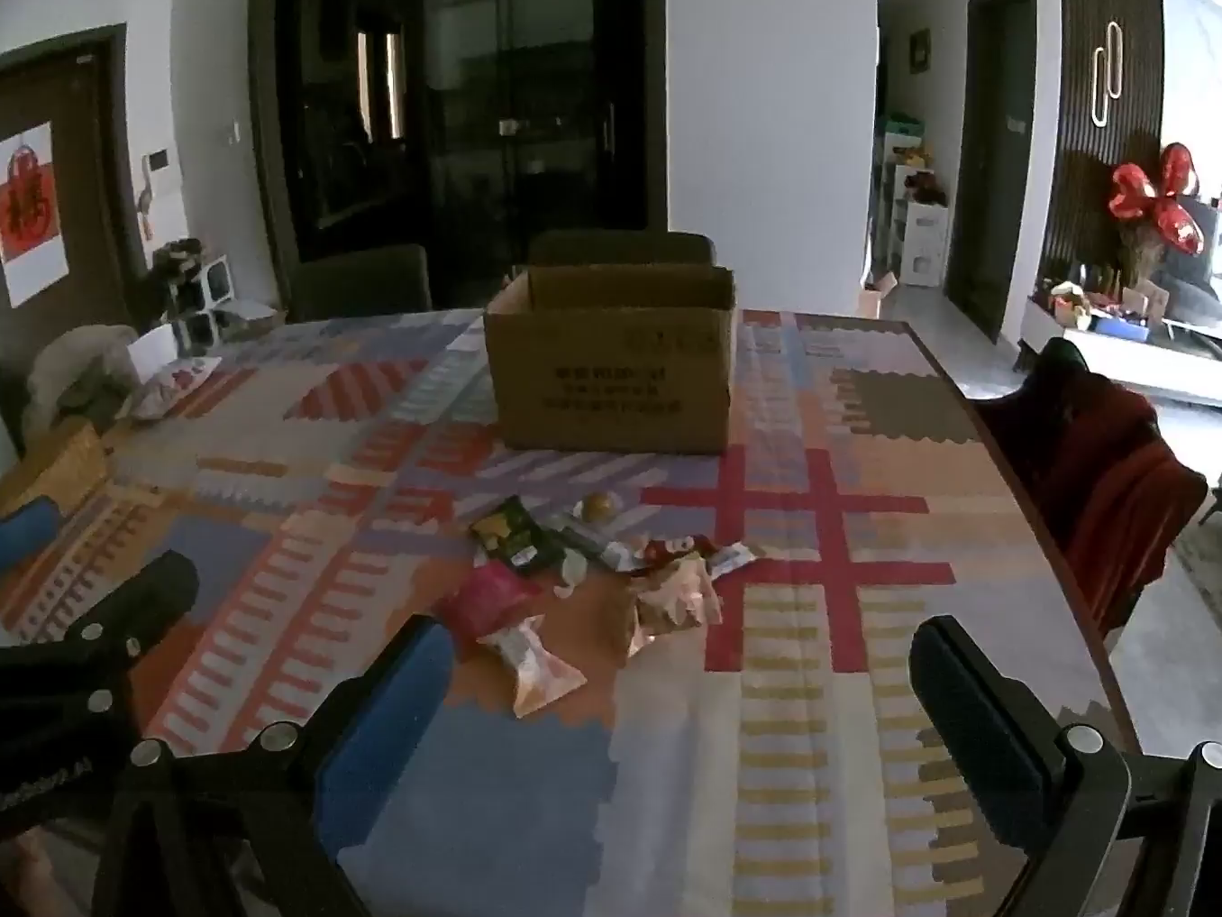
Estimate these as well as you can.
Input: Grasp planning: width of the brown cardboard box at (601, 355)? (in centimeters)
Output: 22.6
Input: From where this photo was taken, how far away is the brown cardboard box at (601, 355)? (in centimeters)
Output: 49.0
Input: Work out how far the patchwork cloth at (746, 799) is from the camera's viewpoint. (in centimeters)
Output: 26.8
